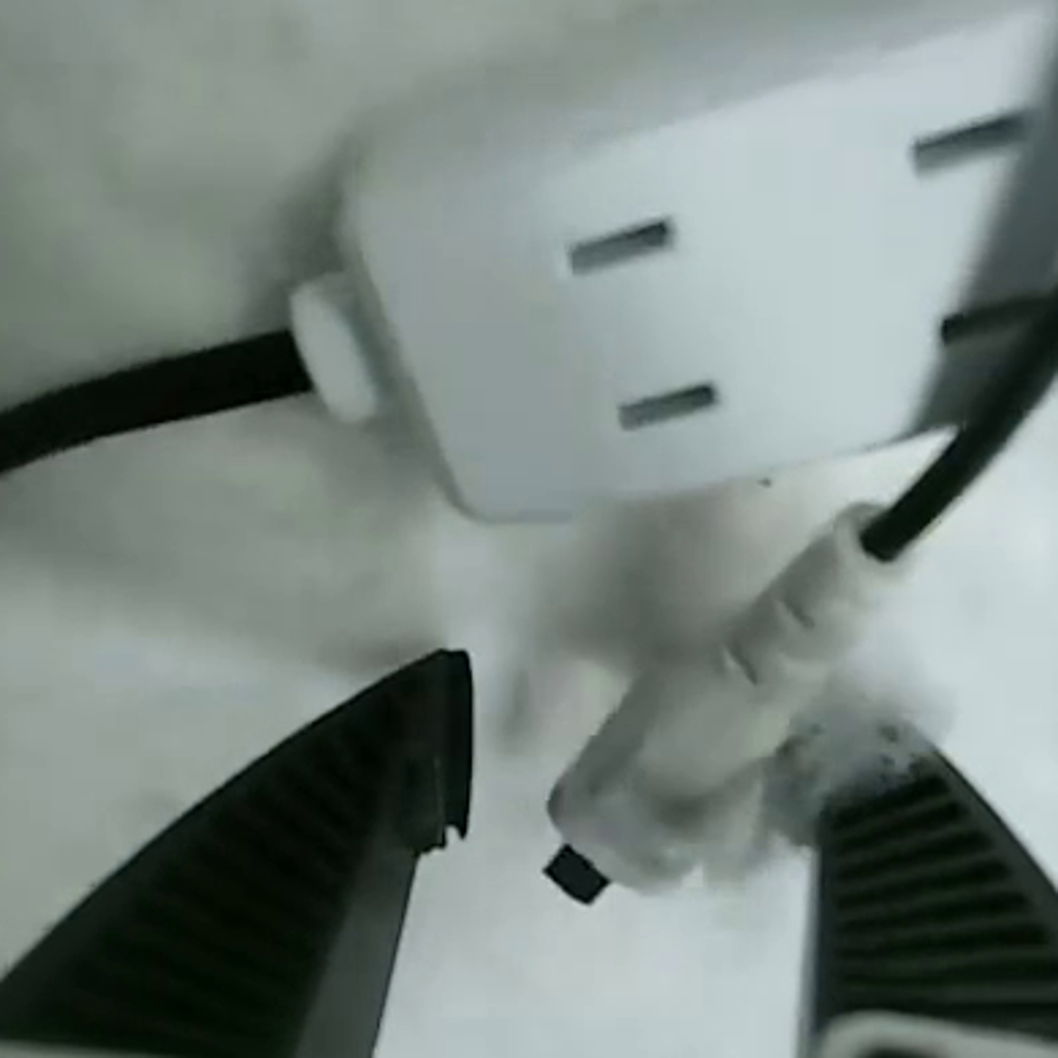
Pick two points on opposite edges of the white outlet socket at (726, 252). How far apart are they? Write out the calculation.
True size ≈ 3.2 cm
Opposite edges: (656, 14), (790, 464)
Size in the image = √((790 - 656)² + (464 - 14)²) = 470 px
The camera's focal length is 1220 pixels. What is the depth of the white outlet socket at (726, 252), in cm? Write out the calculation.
Distance = focal length · true size / size in the image = 1220 · 3.2 / 470 = 8.3 cm
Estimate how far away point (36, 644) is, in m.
0.12
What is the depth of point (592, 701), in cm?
12.6
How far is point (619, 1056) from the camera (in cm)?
15.9
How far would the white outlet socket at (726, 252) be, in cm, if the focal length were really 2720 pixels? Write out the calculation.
Distance = focal length · true size / size in the image = 2720 · 3.2 / 470 = 18.5 cm
